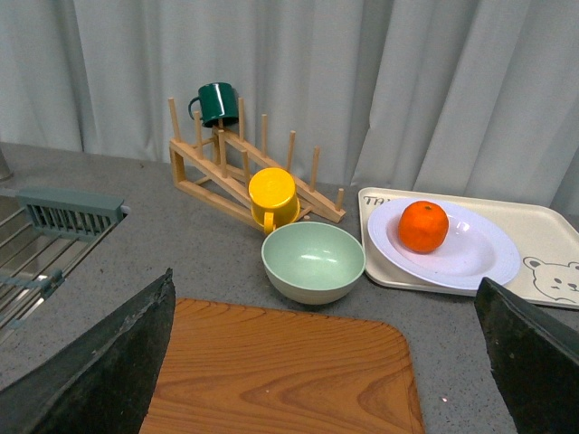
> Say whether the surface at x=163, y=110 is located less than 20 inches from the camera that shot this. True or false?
False.
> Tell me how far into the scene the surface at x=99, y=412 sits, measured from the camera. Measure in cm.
Around 6.7 centimeters.
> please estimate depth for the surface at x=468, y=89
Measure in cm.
Roughly 60.8 centimeters from the viewpoint.
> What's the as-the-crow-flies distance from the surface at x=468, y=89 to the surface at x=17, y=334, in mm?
They're about 740 millimeters apart.
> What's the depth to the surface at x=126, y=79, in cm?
The surface at x=126, y=79 sits about 71.3 centimeters away.
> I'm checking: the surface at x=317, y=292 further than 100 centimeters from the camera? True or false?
False.
